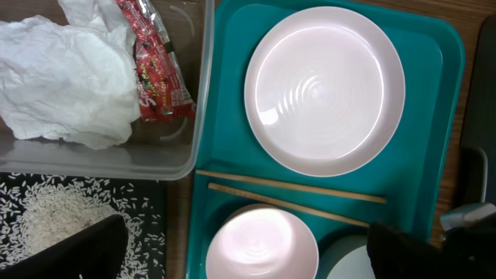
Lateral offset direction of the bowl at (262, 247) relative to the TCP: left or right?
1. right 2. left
1
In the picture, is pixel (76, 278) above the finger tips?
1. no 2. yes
1
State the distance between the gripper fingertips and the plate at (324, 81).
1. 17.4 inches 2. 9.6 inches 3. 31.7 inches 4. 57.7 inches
2
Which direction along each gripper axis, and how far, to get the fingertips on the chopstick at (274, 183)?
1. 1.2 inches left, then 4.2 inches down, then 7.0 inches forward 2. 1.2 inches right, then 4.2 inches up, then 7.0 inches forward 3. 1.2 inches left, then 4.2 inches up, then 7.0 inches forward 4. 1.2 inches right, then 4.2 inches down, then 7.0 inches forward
4
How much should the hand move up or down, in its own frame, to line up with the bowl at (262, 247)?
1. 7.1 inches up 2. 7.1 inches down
2
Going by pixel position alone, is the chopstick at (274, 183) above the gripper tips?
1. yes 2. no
1
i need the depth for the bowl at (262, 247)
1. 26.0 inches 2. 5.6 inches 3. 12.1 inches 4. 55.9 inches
3
